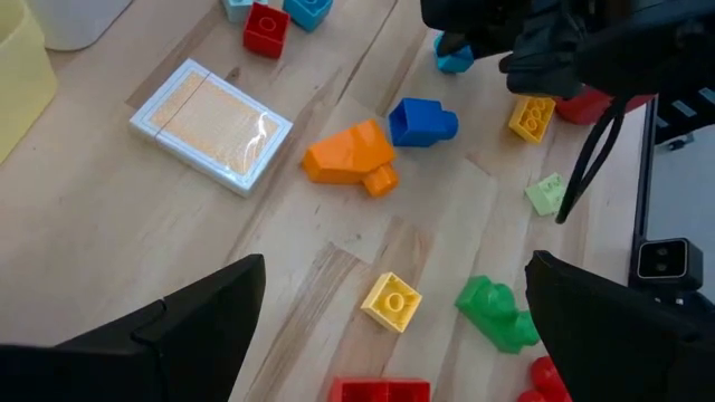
Pushed sideways the short way to the frame's border, which border does the green die at (544, 193) hit, left or right?
Right.
Suppose the robot wants the green die at (544, 193) to leave its view as fast as possible. Should it rotate the camera left or right?
Left.
If each object's y is its pixel distance from the top edge of the image, which is nearer zero, the green die at (544, 193) or the blue brick at (422, 124)?
The blue brick.
